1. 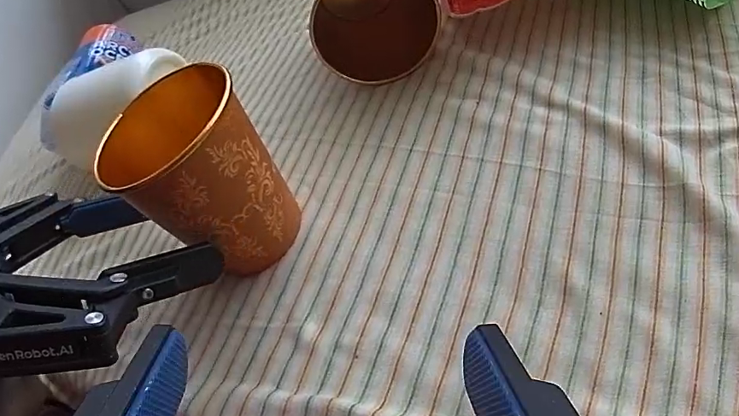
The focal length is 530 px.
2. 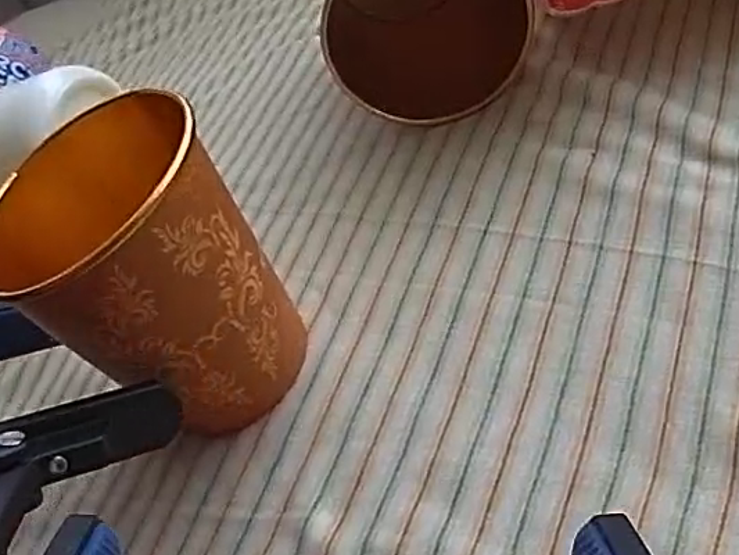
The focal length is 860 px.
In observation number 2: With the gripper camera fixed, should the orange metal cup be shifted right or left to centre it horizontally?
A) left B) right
B) right
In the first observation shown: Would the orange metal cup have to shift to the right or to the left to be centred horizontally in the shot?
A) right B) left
A) right
